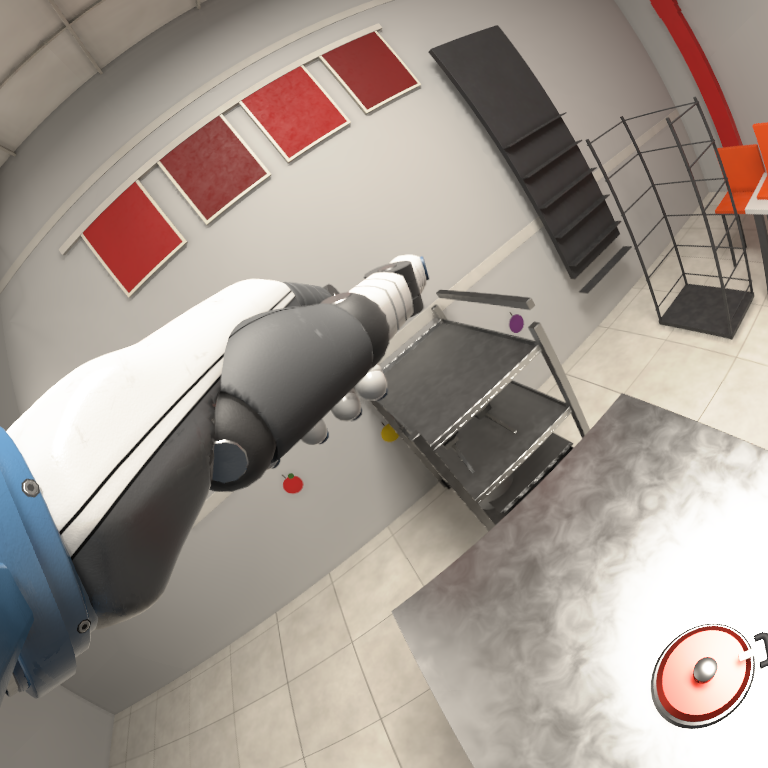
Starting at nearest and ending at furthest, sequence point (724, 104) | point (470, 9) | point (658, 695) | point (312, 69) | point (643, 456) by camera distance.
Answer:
1. point (658, 695)
2. point (643, 456)
3. point (312, 69)
4. point (470, 9)
5. point (724, 104)

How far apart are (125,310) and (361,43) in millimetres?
1851

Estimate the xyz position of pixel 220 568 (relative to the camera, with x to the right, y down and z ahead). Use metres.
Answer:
(-0.997, 1.125, 2.078)

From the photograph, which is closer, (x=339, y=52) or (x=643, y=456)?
(x=643, y=456)

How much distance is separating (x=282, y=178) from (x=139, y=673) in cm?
359.5

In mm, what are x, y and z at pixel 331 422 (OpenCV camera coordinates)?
(-279, 204, 2071)

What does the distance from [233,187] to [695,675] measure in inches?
84.95

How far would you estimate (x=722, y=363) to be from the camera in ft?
5.075

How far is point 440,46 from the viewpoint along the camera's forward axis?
5.140 ft

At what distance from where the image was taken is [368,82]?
1.631m

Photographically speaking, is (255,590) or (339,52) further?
(255,590)

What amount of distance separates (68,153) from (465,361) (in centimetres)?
220.4

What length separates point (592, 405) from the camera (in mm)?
2031

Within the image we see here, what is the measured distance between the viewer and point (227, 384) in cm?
9.9

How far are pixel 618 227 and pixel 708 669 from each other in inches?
113.65

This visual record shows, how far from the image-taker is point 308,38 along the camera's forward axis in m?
1.485

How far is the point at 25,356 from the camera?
1.445 metres

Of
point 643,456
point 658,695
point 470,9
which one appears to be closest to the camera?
point 658,695

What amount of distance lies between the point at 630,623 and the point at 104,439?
730mm

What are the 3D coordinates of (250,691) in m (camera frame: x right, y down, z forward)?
(-0.815, 1.877, 1.792)

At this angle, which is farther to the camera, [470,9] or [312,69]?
[470,9]

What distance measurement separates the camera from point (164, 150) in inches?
56.35

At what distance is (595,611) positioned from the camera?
537mm
